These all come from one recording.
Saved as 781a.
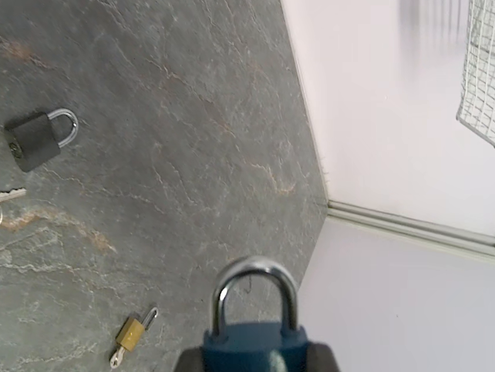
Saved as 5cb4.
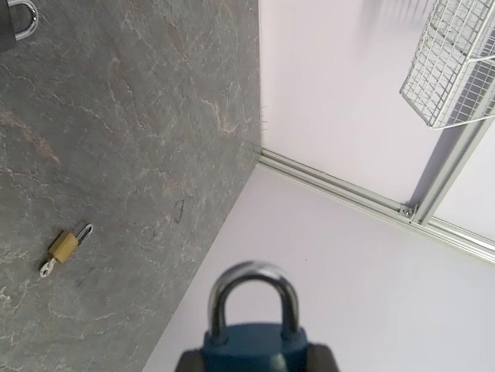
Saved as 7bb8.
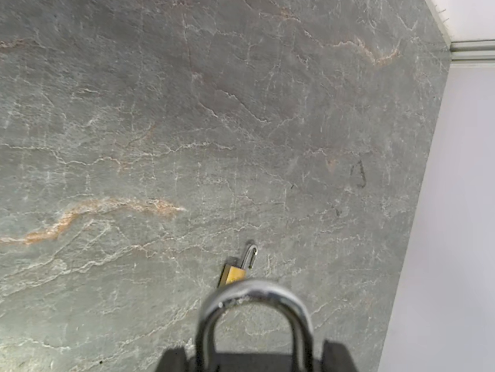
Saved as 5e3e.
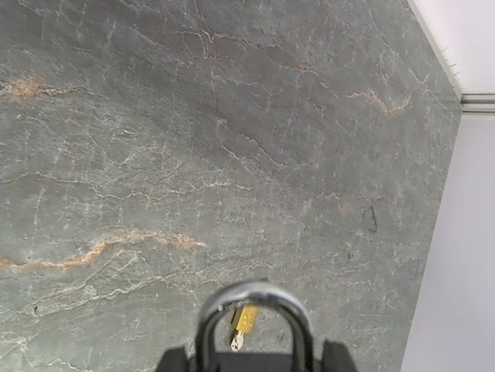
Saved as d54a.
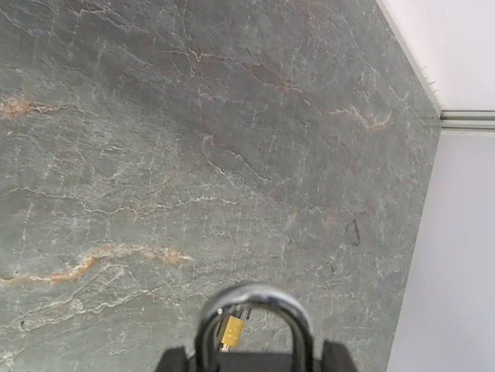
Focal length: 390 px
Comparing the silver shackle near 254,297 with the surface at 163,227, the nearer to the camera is the silver shackle near 254,297.
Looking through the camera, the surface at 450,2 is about 56 cm away.
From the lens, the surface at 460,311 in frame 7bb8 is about 67 cm away.
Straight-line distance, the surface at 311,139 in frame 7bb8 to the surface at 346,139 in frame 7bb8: 7 cm.
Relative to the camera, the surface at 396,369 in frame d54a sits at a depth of 72 cm.
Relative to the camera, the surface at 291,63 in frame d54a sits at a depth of 43 cm.
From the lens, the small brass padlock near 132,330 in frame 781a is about 41 cm away.
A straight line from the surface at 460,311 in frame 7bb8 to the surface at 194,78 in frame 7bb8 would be 59 cm long.
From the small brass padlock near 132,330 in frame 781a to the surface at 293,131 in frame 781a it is 41 cm.
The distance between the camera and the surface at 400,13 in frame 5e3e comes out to 55 cm.
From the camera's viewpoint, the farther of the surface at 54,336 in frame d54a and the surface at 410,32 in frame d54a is the surface at 410,32 in frame d54a.
